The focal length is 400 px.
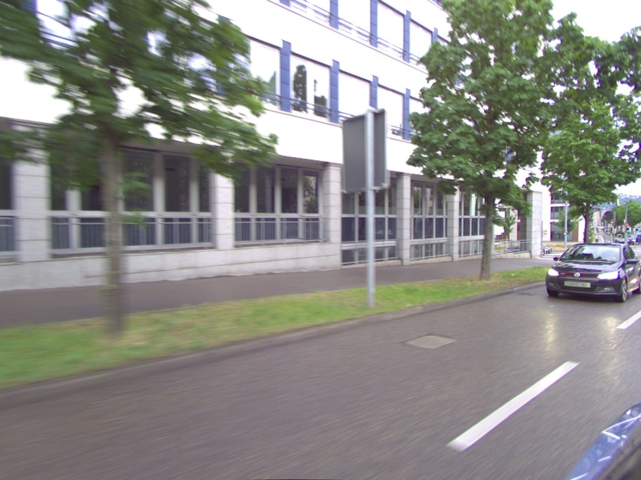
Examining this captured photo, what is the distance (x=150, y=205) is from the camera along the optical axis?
13131 mm

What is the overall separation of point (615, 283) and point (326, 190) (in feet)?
30.3

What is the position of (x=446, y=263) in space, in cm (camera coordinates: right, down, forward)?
(632, 111, 2053)

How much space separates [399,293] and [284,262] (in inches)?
205

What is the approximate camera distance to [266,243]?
1440 centimetres

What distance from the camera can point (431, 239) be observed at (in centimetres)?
2446

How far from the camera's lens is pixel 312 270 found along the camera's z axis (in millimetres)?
14861

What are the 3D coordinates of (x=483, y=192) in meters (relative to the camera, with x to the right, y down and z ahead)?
(5.36, -1.52, 13.46)

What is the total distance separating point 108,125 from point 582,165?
25736 millimetres

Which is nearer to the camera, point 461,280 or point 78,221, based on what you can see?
point 78,221

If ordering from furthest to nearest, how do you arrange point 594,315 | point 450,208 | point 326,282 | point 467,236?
point 467,236 → point 450,208 → point 326,282 → point 594,315

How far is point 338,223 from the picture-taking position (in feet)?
61.7

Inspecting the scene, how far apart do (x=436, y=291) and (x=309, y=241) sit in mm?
6339

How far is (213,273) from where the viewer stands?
1187 centimetres

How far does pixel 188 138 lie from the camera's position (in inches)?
240

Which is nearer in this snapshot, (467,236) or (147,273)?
(147,273)

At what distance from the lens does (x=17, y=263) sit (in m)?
8.37

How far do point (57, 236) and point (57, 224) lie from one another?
27cm

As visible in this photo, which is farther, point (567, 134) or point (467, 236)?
point (467, 236)

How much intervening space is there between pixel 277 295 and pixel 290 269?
5429 mm

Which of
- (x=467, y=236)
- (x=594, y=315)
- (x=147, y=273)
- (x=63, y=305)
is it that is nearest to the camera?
(x=63, y=305)

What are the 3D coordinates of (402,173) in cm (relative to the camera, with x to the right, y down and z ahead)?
(381, -305, 1897)

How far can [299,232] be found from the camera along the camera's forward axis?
14458 millimetres
